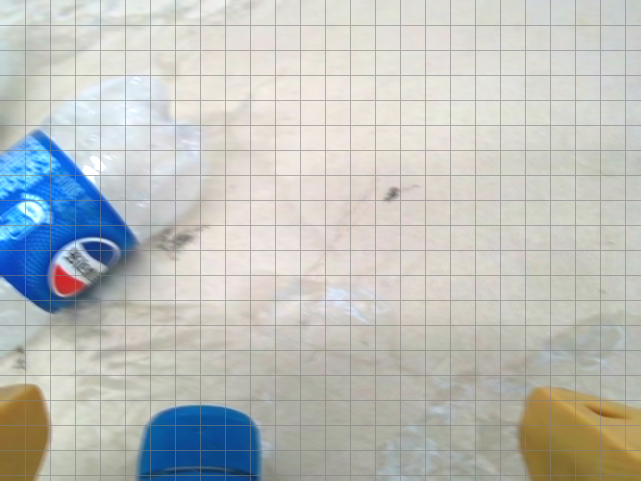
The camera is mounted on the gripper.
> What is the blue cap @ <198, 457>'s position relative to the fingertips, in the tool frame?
0.02 meters left / 0.02 meters down / 0.01 meters forward
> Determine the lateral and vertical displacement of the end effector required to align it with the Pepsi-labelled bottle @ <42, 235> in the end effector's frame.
0.08 meters left / 0.00 meters up
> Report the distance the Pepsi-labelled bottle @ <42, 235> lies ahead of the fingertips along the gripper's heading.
0.07 meters
